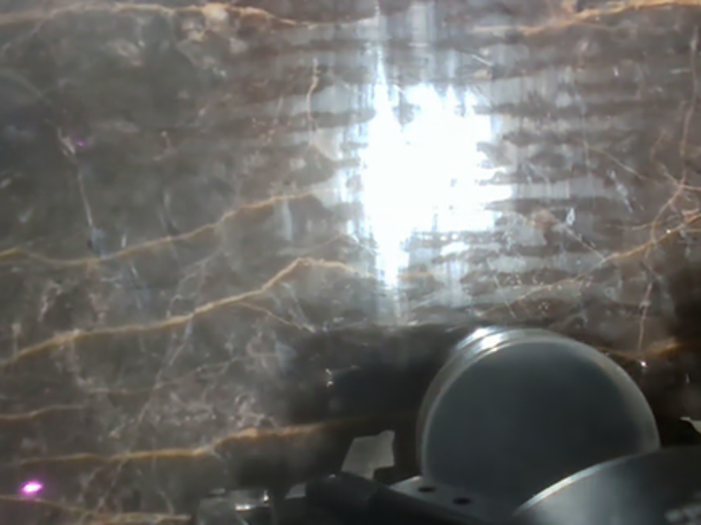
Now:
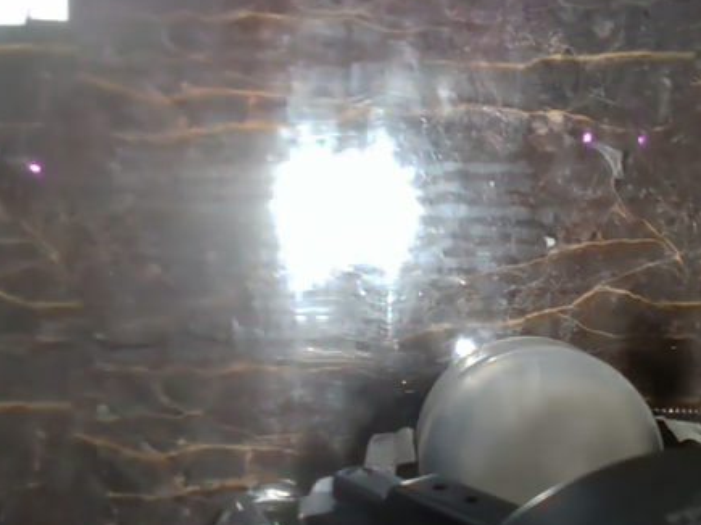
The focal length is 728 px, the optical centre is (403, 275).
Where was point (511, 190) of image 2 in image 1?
out of view
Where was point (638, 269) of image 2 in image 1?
out of view
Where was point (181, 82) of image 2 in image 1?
out of view
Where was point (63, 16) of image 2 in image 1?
out of view
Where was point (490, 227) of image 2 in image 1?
out of view
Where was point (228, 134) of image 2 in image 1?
[632, 16]
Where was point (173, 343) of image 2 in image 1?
[579, 317]
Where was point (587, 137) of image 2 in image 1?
out of view
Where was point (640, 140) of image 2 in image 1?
out of view
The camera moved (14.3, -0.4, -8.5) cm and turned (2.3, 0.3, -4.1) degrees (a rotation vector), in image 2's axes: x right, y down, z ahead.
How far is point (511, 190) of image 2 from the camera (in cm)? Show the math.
Match in image 1: out of view, so can't triangulate
Estimated depth ≈ 30.6 cm
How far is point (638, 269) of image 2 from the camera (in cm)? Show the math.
Match in image 1: out of view, so can't triangulate
Estimated depth ≈ 30.7 cm
